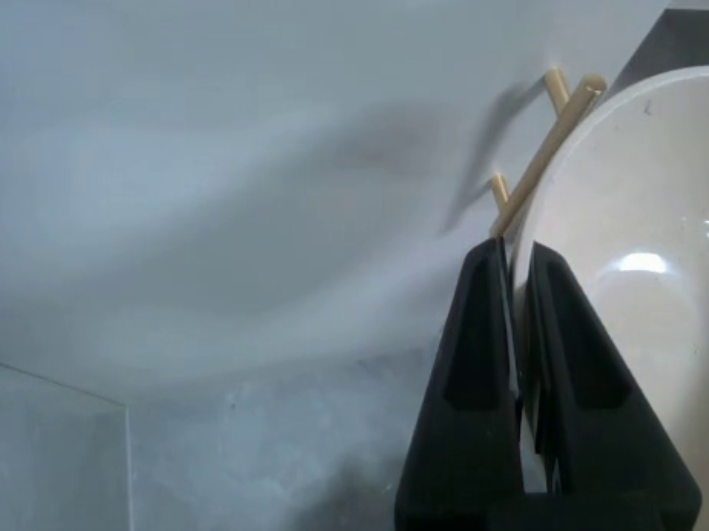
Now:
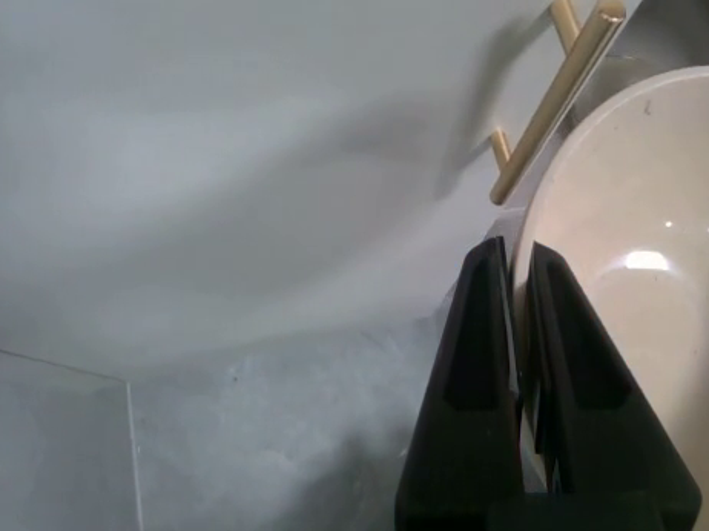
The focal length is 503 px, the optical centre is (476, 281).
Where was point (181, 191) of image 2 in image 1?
[216, 223]
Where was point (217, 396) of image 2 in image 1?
[215, 423]
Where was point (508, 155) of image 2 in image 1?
[507, 197]
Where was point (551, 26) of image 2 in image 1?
[545, 92]
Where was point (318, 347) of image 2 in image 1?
[316, 376]
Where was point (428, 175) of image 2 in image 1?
[435, 213]
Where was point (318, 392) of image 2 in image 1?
[315, 420]
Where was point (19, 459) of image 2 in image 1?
[24, 480]
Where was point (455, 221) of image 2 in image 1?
[455, 255]
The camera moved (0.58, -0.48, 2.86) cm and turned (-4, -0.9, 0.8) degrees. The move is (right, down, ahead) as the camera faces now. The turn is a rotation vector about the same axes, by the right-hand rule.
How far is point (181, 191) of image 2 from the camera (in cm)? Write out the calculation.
Same point in image 1: (216, 223)
Lens distortion: small
Corrected for the turn = (216, 223) rotated by (4, 0.9, -0.8) degrees = (222, 191)
Shift in x = 222 - 181 = 41 px
Pixels from centre = 222 - 476 = -254 px
Depth = (focal length × move right - pixels from centre × move ahead) / shift = (503 × 0.58 - (-254) × 2.86) / 41 = (291.74 - (-726.44)) / 41 = 1018.18 / 41 = 24.8 cm
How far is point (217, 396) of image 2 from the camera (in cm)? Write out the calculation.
Same point in image 1: (215, 423)
Lens distortion: small
Corrected for the turn = (215, 423) rotated by (4, 0.9, -0.8) degrees = (231, 388)
Shift in x = 231 - 217 = 14 px
Pixels from centre = 231 - 476 = -245 px
Depth = (focal length × move right - pixels from centre × move ahead) / shift = (503 × 0.58 - (-245) × 2.86) / 14 = (291.74 - (-700.7)) / 14 = 992.44 / 14 = 70.9 cm
